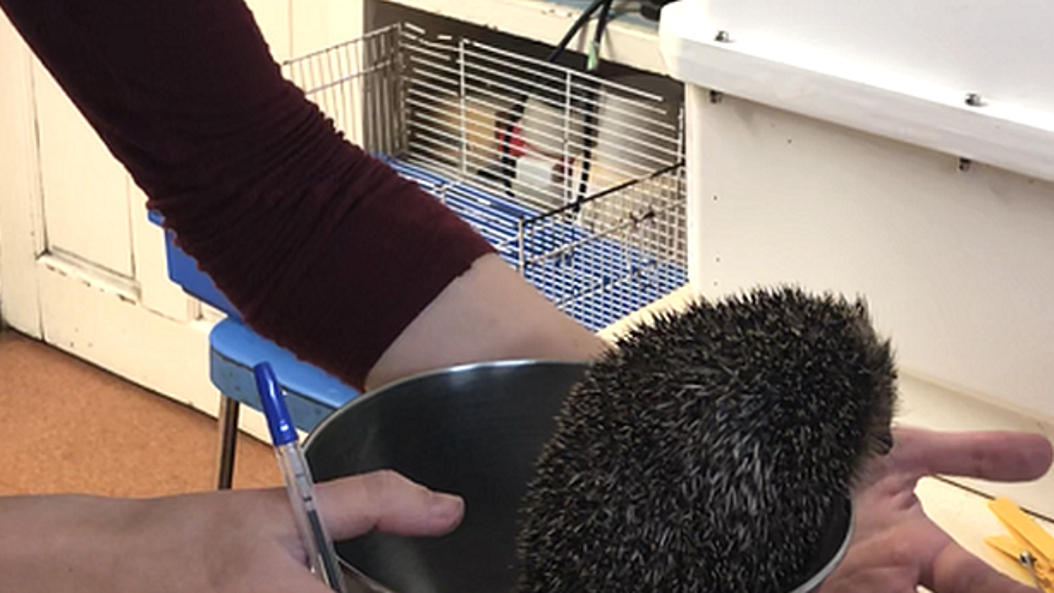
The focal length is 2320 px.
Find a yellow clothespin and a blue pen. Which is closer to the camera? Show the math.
Yellow clothespin: at (1053, 568), depth ≈ 107.6 cm
Blue pen: at (296, 478), depth ≈ 82.4 cm
Comparison: 82.4 < 107.6
Closer: blue pen
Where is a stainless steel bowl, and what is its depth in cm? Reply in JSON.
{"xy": [482, 568], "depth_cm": 100.7}
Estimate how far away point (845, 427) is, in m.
0.893
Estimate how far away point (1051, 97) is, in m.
1.026
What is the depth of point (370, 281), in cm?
105.3
